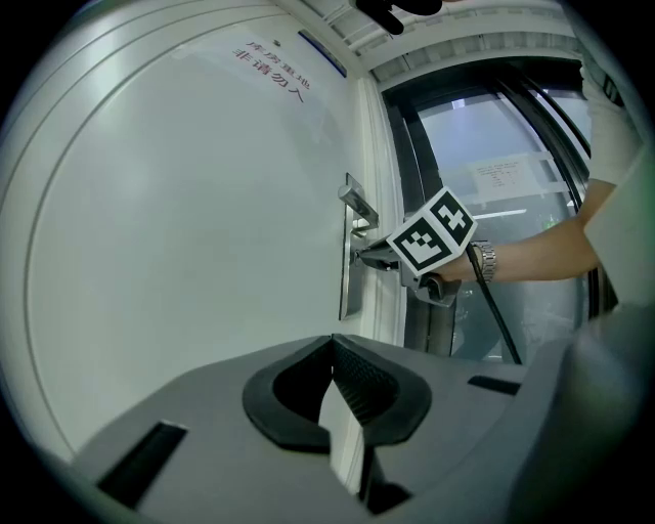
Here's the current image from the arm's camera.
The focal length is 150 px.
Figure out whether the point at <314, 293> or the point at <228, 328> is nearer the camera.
the point at <228, 328>

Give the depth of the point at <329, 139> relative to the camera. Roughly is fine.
30 cm

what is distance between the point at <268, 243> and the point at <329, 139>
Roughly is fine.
29 cm

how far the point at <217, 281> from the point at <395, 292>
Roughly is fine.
39 cm

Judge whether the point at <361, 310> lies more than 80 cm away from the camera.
no

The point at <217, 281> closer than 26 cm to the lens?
yes

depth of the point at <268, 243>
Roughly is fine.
19 cm

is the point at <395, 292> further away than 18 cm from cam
yes

